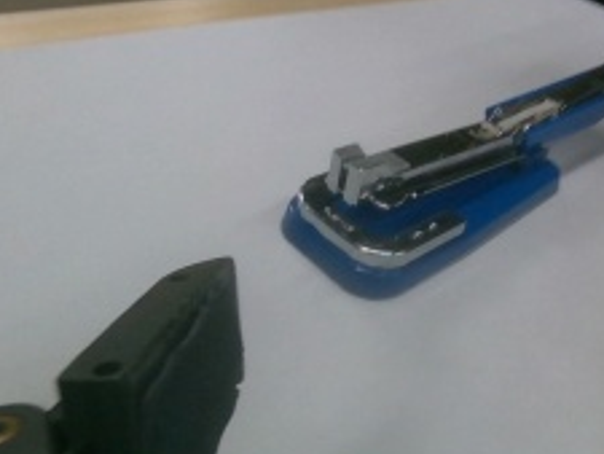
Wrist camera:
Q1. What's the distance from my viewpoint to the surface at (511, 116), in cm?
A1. Roughly 25.3 cm

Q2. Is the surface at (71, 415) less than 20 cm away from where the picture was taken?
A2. Yes

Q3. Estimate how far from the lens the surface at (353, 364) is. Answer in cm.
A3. Roughly 18.2 cm

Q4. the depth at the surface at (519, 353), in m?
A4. Roughly 0.189 m

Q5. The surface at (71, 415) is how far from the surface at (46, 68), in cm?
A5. Roughly 28.7 cm

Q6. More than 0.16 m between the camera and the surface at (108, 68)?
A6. Yes

